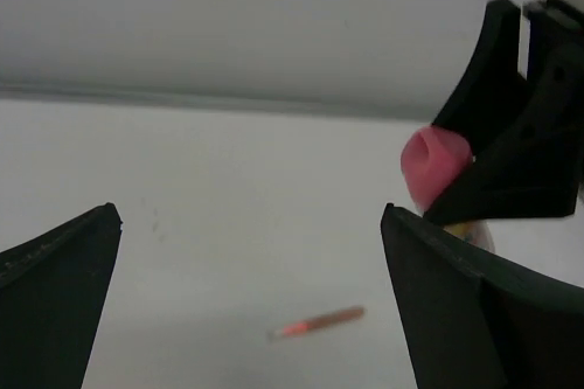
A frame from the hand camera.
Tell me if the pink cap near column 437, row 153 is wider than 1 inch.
Yep.
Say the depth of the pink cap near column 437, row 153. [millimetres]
264
